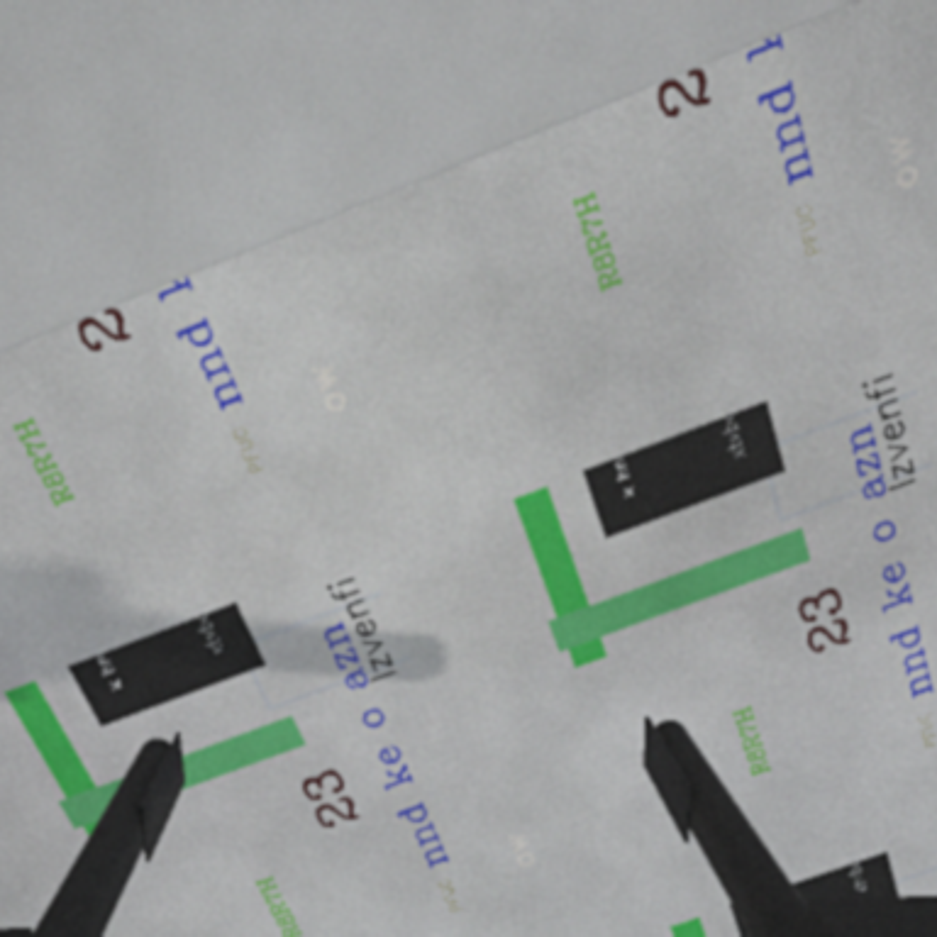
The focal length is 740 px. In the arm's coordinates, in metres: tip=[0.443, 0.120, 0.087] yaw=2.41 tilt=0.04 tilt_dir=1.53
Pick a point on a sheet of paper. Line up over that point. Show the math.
Sheet of paper: pixel (472, 538)
Going straight down, the gripper lands at: (408, 679)
Error right in the image ≈ 0.014 m
Error up in the image ≈ 0.028 m
Image right, in the arm's axes = (cos(yaw), sin(yaw)) = (cos(2.41), sin(2.41)) = (-0.744, 0.668)
Image up, in the arm's axes = (-sin(yaw), cos(yaw)) = (-0.668, -0.744)
Move = error right × image right + error up × image up = 0.014 × (-0.744, 0.668) + 0.028 × (-0.668, -0.744) = (-0.029, -0.011) m
Goal = tip + move = (0.443, 0.120) + (-0.029, -0.011) = (0.414, 0.109) m
Length of the move = √((-0.029)² + (-0.011)²) = 0.031 m
Already lined up (within 0.02 m)? 0.031 ≥ 0.02, so no
